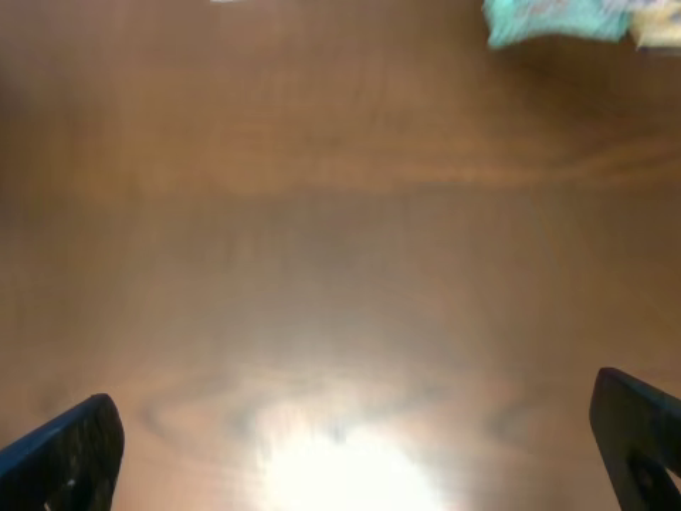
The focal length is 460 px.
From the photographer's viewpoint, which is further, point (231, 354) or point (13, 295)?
point (13, 295)

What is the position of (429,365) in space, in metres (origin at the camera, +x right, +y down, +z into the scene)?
(0.079, 0.098, 0.411)

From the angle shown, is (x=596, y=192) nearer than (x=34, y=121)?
Yes

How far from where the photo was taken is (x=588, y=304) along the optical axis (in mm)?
391

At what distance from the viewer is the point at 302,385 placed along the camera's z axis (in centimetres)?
42.8

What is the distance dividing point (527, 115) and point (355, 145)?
15.5cm

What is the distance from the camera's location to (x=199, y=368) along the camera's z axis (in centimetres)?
44.5

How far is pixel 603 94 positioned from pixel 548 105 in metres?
0.047

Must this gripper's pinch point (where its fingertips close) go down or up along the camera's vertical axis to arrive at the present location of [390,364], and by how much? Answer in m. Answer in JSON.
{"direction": "down", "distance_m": 0.063}

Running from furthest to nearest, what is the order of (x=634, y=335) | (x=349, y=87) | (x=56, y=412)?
(x=56, y=412) > (x=349, y=87) > (x=634, y=335)

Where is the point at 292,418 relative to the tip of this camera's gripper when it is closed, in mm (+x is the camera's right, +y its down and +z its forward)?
(-44, 117, 333)

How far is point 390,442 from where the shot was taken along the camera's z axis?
413mm

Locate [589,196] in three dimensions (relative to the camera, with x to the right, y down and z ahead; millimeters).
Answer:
(216, -51, 395)

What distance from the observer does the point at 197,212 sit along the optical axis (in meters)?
0.453

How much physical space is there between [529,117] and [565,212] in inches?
3.54

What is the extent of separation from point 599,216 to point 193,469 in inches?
17.25

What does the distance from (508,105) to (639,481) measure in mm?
385

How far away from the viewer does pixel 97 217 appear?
0.470 m

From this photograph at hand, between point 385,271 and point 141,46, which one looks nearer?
point 385,271

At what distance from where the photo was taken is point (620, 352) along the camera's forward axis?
385 mm

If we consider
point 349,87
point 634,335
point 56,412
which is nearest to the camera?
point 634,335

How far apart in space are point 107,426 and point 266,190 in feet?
1.200

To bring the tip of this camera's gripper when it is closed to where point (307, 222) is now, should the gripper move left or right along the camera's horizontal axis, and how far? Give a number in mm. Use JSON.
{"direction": "left", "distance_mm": 31}

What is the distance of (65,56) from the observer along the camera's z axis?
487 mm

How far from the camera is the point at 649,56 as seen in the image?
393mm

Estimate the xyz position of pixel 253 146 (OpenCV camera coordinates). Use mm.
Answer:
(-85, -105, 447)

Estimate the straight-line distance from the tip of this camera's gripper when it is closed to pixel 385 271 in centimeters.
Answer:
32.9
